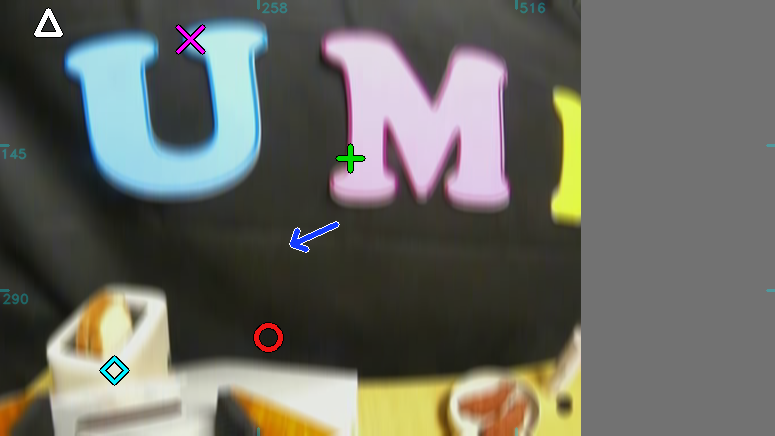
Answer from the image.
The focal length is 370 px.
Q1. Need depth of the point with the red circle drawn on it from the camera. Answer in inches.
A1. 25.0 inches

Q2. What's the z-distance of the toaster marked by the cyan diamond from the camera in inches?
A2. 13.6 inches

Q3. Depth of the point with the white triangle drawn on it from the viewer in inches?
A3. 17.8 inches

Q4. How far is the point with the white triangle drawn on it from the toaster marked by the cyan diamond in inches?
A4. 25.4 inches

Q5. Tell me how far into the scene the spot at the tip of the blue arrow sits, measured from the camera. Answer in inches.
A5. 23.5 inches

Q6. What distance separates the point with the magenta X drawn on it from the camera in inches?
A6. 19.7 inches

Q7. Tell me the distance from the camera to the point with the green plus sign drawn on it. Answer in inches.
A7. 22.6 inches

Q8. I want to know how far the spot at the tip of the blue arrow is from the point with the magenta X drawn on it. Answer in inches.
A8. 15.8 inches

